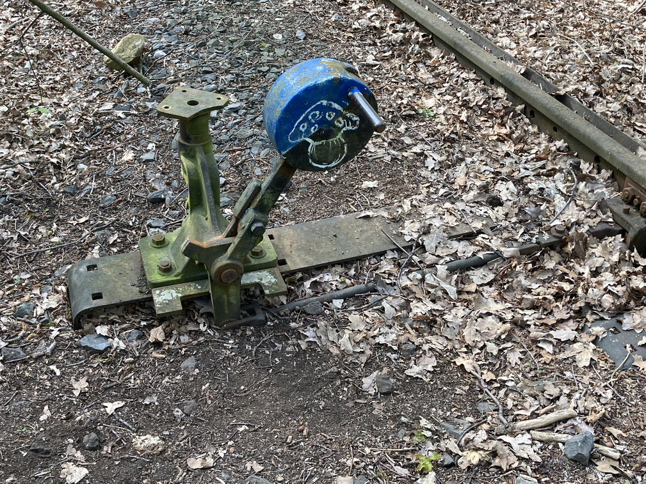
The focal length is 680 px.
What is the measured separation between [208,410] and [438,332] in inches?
47.3

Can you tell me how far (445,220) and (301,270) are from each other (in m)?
0.98

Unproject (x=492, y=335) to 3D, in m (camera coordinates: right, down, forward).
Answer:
(0.85, 0.46, 3.44)

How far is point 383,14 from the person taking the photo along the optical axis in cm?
644

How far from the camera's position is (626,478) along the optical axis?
284 cm

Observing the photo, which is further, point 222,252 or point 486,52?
point 486,52

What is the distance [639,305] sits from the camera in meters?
3.56

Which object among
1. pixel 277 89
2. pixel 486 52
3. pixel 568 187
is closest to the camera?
pixel 277 89

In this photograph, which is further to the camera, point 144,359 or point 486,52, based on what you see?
point 486,52

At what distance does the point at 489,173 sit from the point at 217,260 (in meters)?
2.09

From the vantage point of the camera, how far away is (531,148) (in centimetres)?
466

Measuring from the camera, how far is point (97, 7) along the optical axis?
657cm

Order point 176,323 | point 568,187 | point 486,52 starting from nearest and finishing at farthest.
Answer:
1. point 176,323
2. point 568,187
3. point 486,52

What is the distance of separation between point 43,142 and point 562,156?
141 inches

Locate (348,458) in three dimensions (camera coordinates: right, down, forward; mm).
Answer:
(108, 914, 2949)

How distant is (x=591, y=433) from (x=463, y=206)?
1666mm

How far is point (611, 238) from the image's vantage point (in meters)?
3.87

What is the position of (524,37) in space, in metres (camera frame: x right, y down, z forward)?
(1.81, -1.83, 6.04)

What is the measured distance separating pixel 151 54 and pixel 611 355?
4.36 m

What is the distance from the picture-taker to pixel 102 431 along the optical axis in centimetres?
305

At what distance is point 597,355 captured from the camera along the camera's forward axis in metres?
3.32

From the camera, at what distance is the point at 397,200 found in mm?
4376

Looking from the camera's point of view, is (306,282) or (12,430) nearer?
(12,430)
